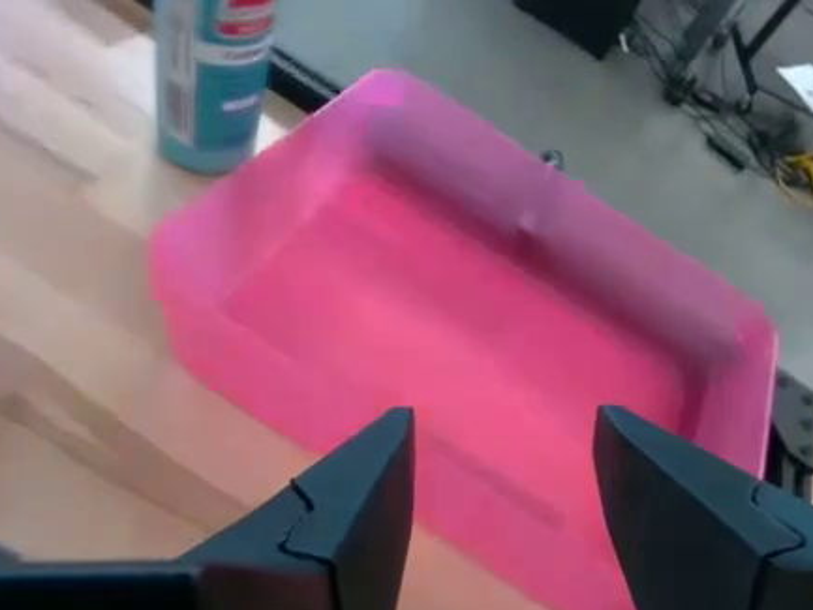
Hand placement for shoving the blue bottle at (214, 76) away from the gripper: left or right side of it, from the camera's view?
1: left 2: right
2
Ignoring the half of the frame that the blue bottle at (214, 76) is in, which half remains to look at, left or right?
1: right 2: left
1
